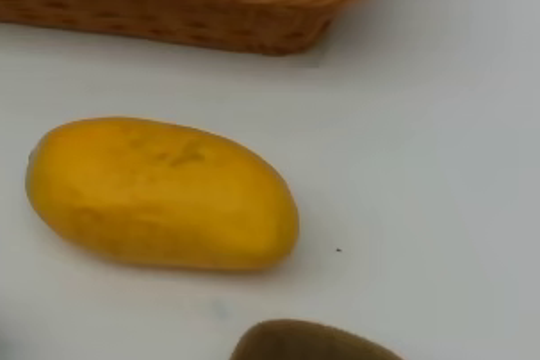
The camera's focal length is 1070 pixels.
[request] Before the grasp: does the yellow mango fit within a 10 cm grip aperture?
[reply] yep
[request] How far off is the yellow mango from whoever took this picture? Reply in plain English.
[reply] Approximately 43.5 cm.
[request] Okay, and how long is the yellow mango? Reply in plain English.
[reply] I'd guess 11.6 cm.
